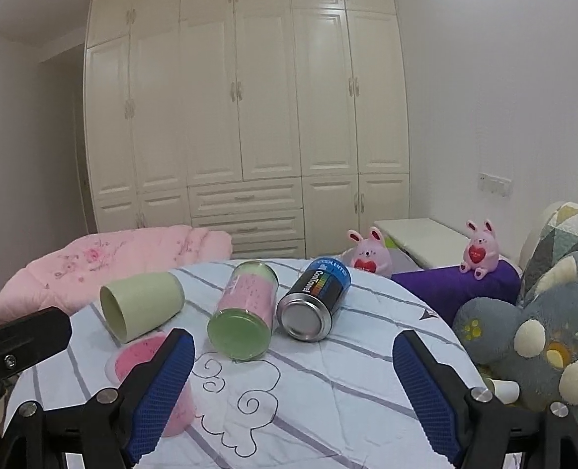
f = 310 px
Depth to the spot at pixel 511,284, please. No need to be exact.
Approx. 0.71 m

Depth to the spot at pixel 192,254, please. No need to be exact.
Approx. 1.28 m

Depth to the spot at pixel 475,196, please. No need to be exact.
Approx. 1.32 m

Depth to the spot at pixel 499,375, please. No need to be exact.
Approx. 0.56 m

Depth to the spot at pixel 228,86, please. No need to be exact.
Approx. 1.87 m

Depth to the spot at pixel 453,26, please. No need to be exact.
Approx. 1.18 m

